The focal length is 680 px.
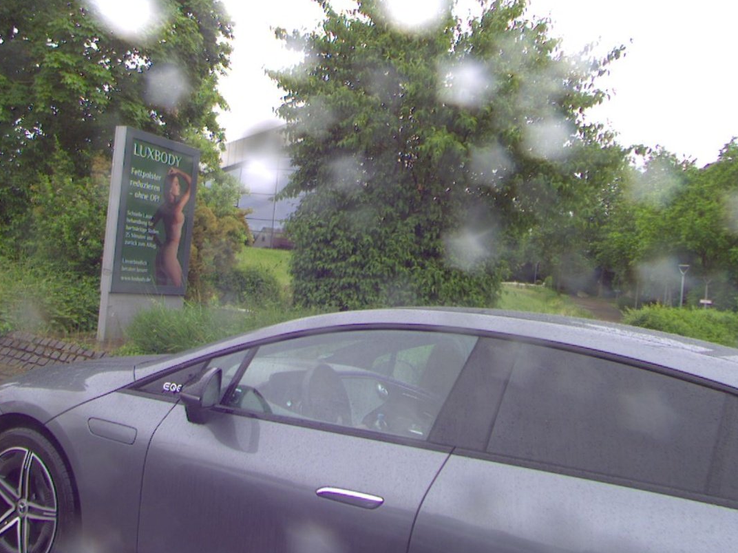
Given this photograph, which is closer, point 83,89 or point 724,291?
point 83,89

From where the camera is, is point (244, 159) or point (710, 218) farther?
point (244, 159)

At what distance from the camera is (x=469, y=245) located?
871cm

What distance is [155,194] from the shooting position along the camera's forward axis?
8319 millimetres

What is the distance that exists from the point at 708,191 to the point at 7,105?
144 ft

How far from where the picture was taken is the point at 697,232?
3990cm

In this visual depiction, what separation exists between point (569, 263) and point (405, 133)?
76.1 metres

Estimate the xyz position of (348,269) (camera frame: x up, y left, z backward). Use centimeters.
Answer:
(7, 24, -744)

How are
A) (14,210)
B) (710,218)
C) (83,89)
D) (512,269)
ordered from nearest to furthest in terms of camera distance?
(512,269), (83,89), (14,210), (710,218)

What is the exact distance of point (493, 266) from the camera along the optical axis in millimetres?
8126

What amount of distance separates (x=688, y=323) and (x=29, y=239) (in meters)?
26.9

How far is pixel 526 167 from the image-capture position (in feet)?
24.9

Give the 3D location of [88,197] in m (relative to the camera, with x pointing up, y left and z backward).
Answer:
(1.15, 4.18, -9.71)

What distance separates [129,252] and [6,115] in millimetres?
3978

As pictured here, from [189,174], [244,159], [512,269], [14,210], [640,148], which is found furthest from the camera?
[244,159]

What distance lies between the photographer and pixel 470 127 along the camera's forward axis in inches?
254

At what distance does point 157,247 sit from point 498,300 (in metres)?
4.28

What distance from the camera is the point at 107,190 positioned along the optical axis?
9605mm

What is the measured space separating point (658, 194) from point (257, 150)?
1252 inches

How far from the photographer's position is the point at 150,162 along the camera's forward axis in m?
8.23

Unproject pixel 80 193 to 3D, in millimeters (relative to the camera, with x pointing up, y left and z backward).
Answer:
(1217, 4388, -9895)

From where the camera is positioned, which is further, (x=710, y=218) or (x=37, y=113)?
(x=710, y=218)

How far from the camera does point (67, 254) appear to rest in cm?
932
